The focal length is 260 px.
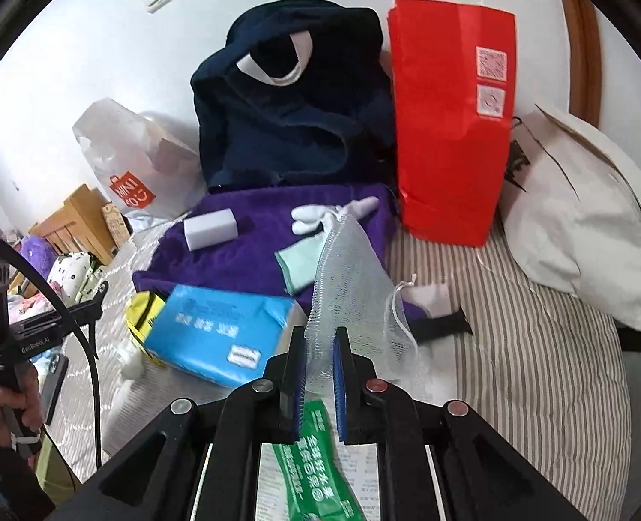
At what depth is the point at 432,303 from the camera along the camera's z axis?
24.6 cm

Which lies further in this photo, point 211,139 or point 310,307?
point 211,139

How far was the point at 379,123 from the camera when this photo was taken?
34.7cm

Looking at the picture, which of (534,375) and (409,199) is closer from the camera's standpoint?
(534,375)

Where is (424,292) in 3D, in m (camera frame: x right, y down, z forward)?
(0.108, 0.033, 0.257)

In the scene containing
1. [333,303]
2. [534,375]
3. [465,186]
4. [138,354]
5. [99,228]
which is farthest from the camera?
[99,228]

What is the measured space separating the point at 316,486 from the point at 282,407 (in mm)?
155

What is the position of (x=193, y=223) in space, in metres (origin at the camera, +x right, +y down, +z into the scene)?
(-0.195, -0.057, 0.369)

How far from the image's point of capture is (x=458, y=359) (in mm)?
204

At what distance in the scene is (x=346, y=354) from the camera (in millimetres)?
92

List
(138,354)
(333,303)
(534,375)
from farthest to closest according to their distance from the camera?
(138,354) > (534,375) > (333,303)

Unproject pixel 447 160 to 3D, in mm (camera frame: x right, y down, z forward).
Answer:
(125, -99, 224)

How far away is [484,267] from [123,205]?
67.7 cm

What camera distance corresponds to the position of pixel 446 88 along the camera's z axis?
0.574 feet

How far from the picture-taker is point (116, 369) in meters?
0.264

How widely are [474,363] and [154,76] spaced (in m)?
0.781

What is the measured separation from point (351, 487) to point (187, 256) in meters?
0.377

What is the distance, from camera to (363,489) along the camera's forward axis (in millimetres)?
143

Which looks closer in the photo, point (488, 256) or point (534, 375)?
point (534, 375)

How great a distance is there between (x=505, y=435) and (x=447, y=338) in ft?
0.365

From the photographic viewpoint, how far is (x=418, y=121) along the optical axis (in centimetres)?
21.2

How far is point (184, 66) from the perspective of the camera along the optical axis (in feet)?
1.304

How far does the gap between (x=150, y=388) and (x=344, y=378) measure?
289 mm
